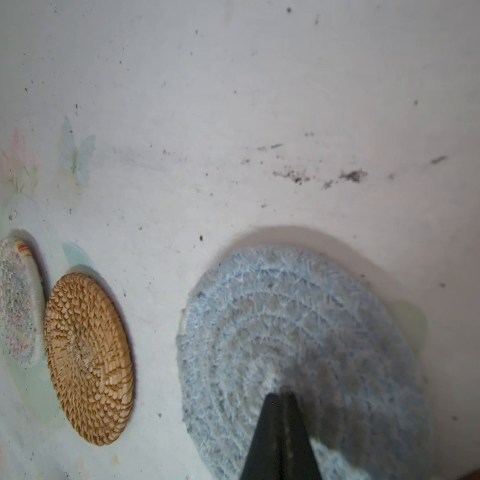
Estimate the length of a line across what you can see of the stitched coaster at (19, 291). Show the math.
Real size ≈ 10.1 cm
Opposite edges: (14, 237), (24, 365)
Apparent size = √((24 - 14)² + (365 - 237)²) = 128 px
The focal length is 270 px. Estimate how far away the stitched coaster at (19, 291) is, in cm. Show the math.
Distance from the camera = focal length · real size / apparent size = 270 · 10.1 / 128 = 21.3 cm
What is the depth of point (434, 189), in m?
0.073
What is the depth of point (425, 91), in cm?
7.2
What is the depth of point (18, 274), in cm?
22.3
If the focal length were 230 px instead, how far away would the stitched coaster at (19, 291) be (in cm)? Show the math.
Distance from the camera = focal length · real size / apparent size = 230 · 10.1 / 128 = 18.1 cm
